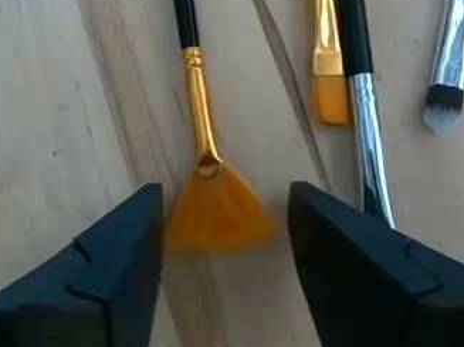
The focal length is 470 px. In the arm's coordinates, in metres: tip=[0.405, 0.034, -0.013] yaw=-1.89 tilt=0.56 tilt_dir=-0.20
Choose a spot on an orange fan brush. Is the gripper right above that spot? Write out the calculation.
Orange fan brush: pixel (197, 132)
Spot straight below the gripper: (237, 206)
Offset right in the image ≈ -0.010 m
Offset up in the image ≈ 0.017 m
Image right, in the arm's axes = (cos(yaw), sin(yaw)) = (cos(-1.89), sin(-1.89)) = (-0.314, -0.949)
Image up, in the arm's axes = (-sin(yaw), cos(yaw)) = (0.949, -0.314)
Move = offset right × image right + offset up × image up = -0.010 × (-0.314, -0.949) + 0.017 × (0.949, -0.314) = (0.019, 0.004) m
Goal = tip + move = (0.405, 0.034) + (0.019, 0.004) = (0.424, 0.038) m
Distance to move = √(0.019² + 0.004²) = 0.019 m
Lined up (within 0.02 m)? 0.019 < 0.02, so yes
